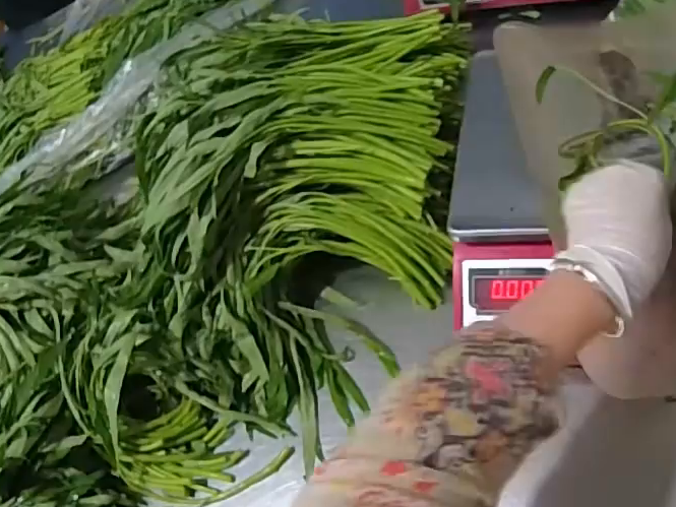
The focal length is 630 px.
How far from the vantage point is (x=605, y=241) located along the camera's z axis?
0.349m

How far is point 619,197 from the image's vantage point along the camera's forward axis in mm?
354

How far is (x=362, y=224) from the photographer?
604mm

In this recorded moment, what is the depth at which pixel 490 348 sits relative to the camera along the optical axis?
11.70 inches

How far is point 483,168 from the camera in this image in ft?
1.730

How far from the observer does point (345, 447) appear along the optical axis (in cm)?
27.0

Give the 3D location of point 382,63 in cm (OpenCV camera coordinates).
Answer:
(4.0, -19.9, 63.4)

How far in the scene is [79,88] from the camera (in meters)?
0.893

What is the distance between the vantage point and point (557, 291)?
0.327 metres

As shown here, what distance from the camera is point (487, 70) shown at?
1.870 feet
